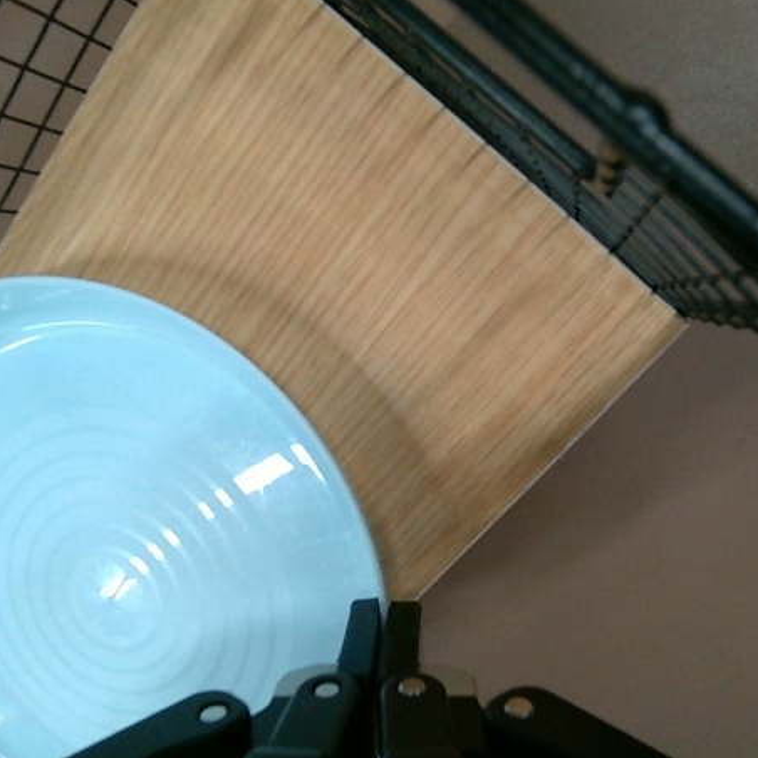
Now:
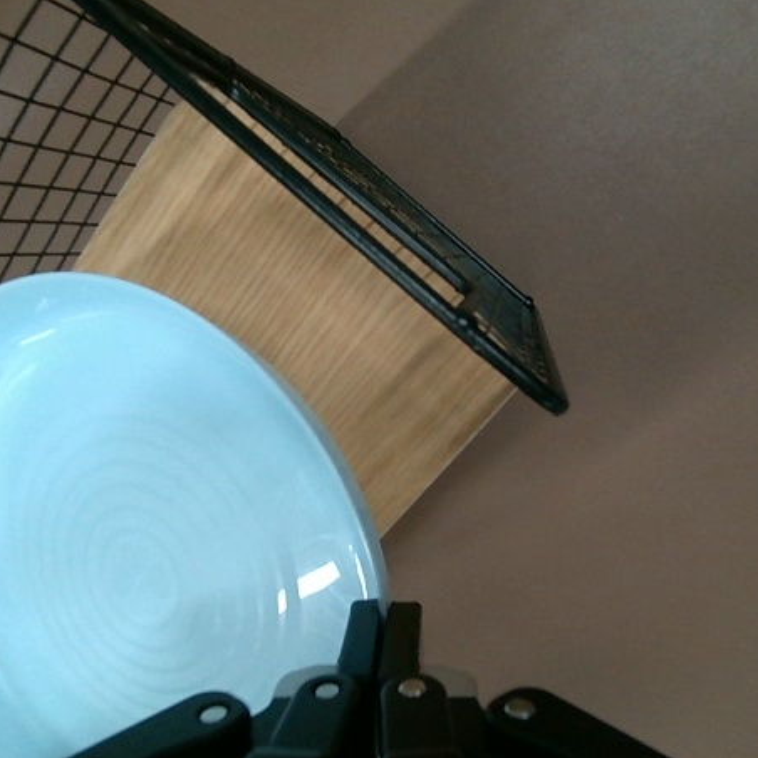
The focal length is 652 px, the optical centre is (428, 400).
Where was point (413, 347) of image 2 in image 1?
[490, 303]
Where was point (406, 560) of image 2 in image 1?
[460, 613]
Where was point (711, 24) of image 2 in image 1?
out of view
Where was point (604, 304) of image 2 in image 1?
hidden
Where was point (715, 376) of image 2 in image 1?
out of view
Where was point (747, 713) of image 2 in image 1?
out of view
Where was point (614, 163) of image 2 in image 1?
[745, 114]
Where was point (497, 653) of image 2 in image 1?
hidden
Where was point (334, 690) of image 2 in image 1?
on the gripper
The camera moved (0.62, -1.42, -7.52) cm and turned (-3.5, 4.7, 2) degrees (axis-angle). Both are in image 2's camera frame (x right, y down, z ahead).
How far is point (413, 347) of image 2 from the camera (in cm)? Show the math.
In image 1: (490, 303)
Lens distortion: small
Corrected for the turn = (490, 303) rotated by (3.5, -4.7, -2) degrees = (433, 261)
Parallax in y = 261 - 347 = -86 px
Pixels from centre = 261 - 400 = -139 px
Depth = (focal length * move down - pixels from centre * move ahead) / parallax = (652 * (-1.42) - (-139) * (-7.52)) / (-86) = (-925.84 - 1045.28) / (-86) = -1971.12 / (-86) = 22.9 cm
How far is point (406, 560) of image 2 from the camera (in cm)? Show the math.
In image 1: (460, 613)
Lens distortion: small
Corrected for the turn = (460, 613) rotated by (3.5, -4.7, -2) degrees = (413, 569)
Parallax in y = 569 - 560 = 9 px, too small to triangulate
Depth by eye ~ 42.5 cm
